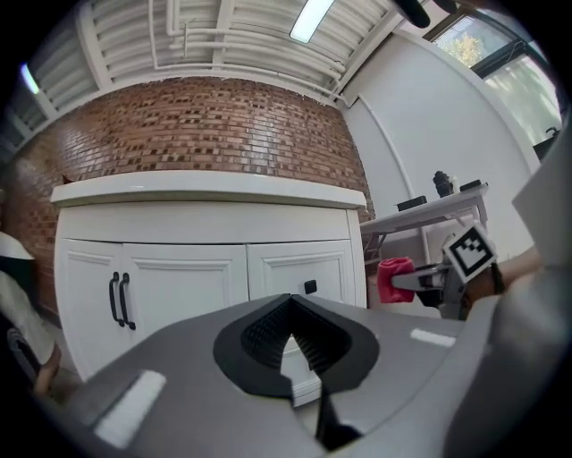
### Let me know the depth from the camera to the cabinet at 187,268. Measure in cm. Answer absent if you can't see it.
It's about 23.5 cm away.

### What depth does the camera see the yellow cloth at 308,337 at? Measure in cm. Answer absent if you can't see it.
absent

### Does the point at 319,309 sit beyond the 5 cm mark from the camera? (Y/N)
Y

